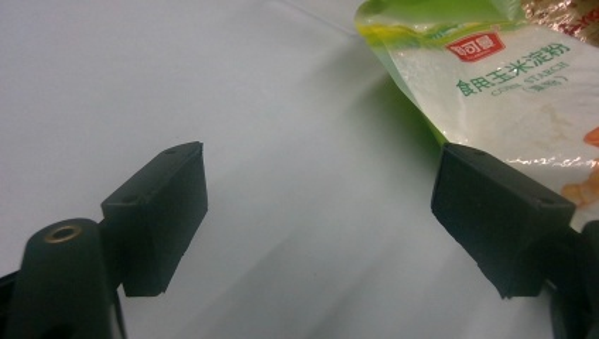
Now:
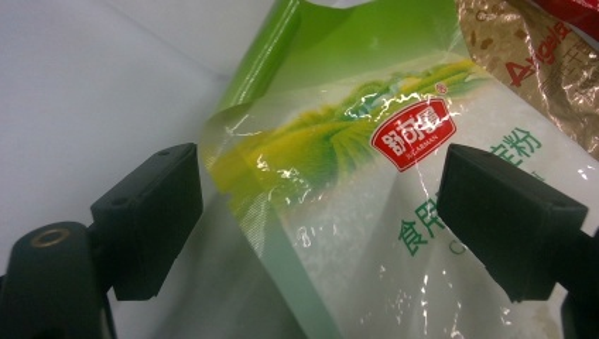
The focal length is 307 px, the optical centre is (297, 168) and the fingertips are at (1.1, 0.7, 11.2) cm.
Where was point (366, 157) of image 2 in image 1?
[438, 49]
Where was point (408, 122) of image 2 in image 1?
[470, 42]
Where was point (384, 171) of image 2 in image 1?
[451, 58]
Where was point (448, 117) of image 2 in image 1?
[499, 41]
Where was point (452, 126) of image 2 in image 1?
[502, 45]
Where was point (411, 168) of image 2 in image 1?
[469, 63]
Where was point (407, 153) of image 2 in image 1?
[467, 56]
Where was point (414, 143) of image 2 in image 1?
[473, 52]
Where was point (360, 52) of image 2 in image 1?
[438, 11]
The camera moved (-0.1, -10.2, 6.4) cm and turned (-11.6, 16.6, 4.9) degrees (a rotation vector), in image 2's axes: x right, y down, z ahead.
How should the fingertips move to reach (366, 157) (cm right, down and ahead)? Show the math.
Same point in image 1: (438, 49)
Lens distortion: small
Without the rotation = (438, 49) rotated by (11.6, -16.6, -4.9) degrees = (336, -24)
Parallax in y = -24 − 157 = -181 px
Pixels from centre = -24 − 168 = -192 px
Depth = (focal length × move down − pixels from centre × move ahead) / parallax = (307 × (-10.2) − (-192) × 6.4) / (-181) = (-3131.4 − (-1228.8)) / (-181) = -1902.6 / (-181) = 10.5 cm
Right of the camera = (x − centre x) × depth / focal length = (366 − 297) × 10.5 / 307 = 2.4 cm
Down from the camera = (y − centre y) × depth / focal length = (157 − 168) × 10.5 / 307 = -0.4 cm
Offset = (right, down, depth) − fingertips = (2.4, -0.4, 10.5) − (1.1, 0.7, 11.2) = (1.3, -1.1, -0.7) cm
Would closing now pinch that exact spot? maybe
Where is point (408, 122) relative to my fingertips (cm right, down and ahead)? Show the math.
Same point in image 1: (470, 42)
Lens distortion: small
Without the rotation = (470, 42) rotated by (11.6, -16.6, -4.9) degrees = (365, -30)
Parallax in y = -30 − 122 = -152 px
Pixels from centre = -30 − 168 = -198 px
Depth = (focal length × move down − pixels from centre × move ahead) / parallax = (307 × (-10.2) − (-198) × 6.4) / (-152) = (-3131.4 − (-1267.2)) / (-152) = -1864.2 / (-152) = 12.3 cm
Right of the camera = (x − centre x) × depth / focal length = (408 − 297) × 12.3 / 307 = 4.4 cm
Down from the camera = (y − centre y) × depth / focal length = (122 − 168) × 12.3 / 307 = -1.8 cm
Offset = (right, down, depth) − fingertips = (4.4, -1.8, 12.3) − (1.1, 0.7, 11.2) = (3.3, -2.5, 1.1) cm
Would closing now pinch that exact spot? no
